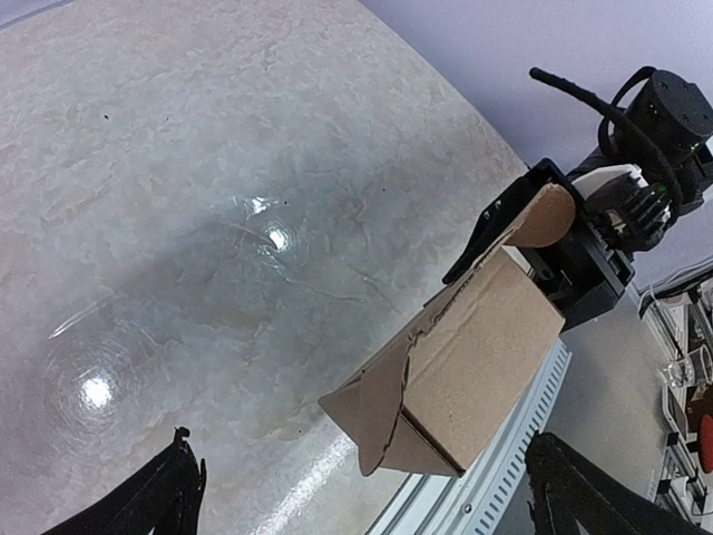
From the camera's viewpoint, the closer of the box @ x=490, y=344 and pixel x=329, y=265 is the box @ x=490, y=344.
